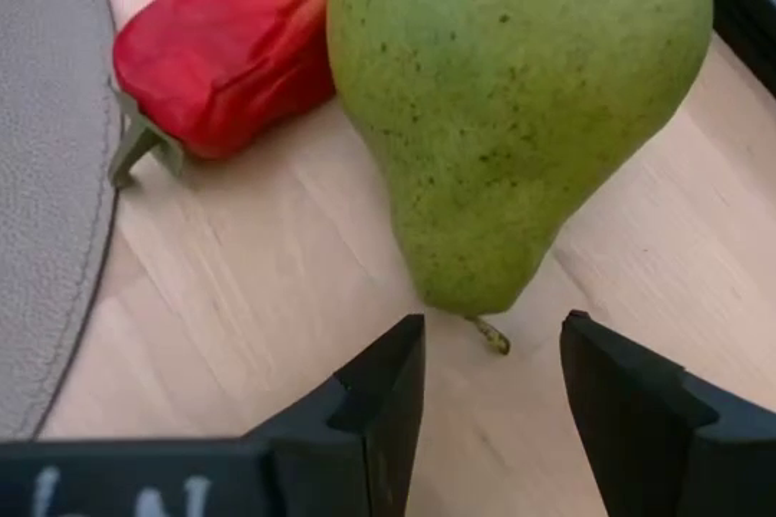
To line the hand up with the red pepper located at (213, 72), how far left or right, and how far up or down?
Left by 7.1 cm, then up by 5.9 cm.

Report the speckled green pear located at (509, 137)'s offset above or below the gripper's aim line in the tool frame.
Up by 4.6 cm.

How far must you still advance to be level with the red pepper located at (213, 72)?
~2.8 cm.

